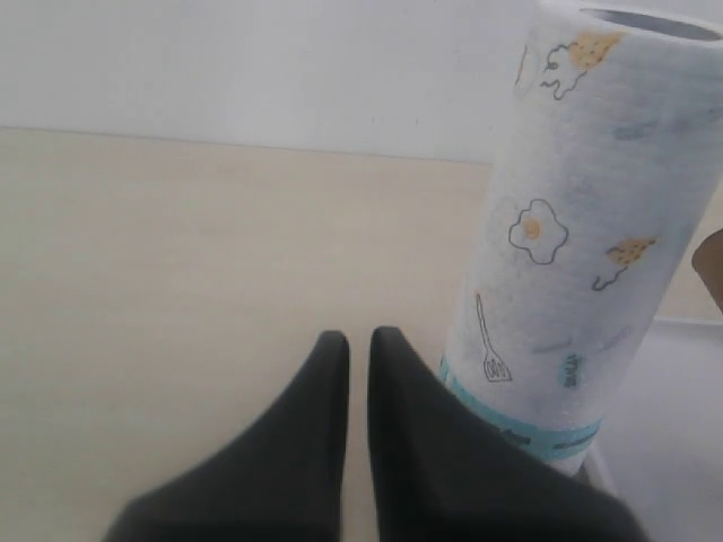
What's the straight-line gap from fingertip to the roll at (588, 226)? 0.117 m
